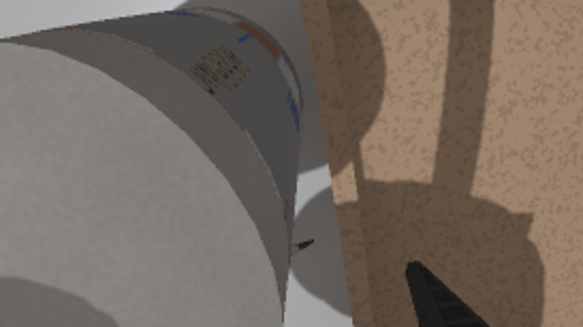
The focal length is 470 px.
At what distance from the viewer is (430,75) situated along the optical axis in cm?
15.3

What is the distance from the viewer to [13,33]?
0.513ft

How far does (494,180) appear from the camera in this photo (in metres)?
0.17

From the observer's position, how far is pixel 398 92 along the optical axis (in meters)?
0.15

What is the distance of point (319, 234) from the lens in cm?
17.9

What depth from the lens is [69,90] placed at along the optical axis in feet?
0.14
